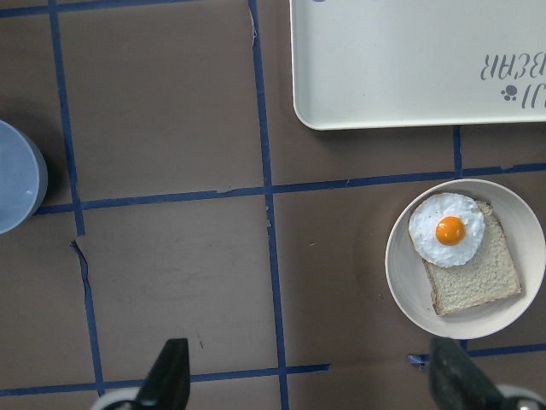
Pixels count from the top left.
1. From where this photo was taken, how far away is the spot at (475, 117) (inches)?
19.3 inches
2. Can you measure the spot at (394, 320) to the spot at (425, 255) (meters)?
0.098 meters
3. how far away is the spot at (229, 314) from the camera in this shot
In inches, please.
20.1 inches
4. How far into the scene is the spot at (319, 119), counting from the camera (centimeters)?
48.8 centimeters
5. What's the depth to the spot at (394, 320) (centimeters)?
51.4 centimeters
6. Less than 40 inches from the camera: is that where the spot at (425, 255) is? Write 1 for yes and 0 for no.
1
